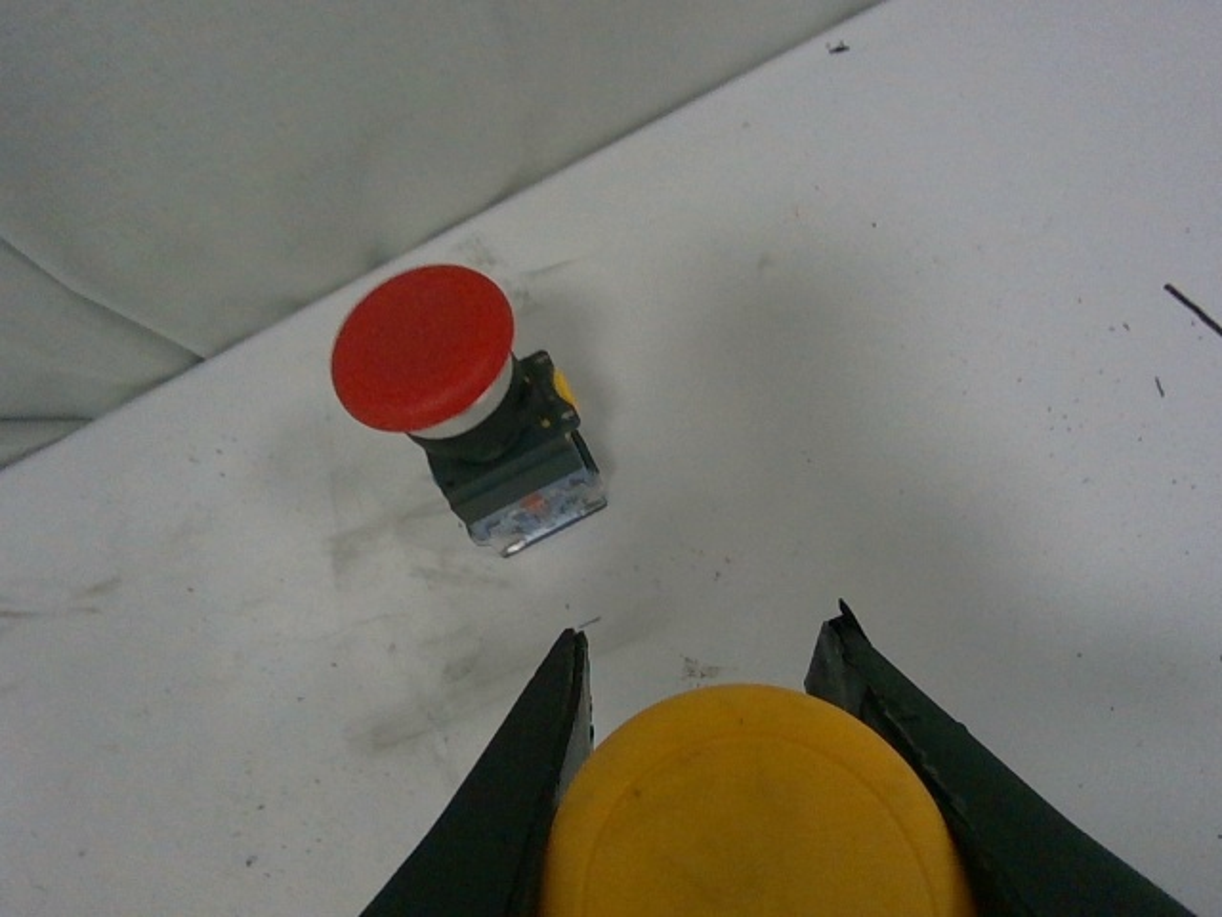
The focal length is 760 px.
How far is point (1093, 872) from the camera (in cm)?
6.0
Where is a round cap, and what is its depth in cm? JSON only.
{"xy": [426, 342], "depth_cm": 14.9}
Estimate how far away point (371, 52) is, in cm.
19.5
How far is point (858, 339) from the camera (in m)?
0.214
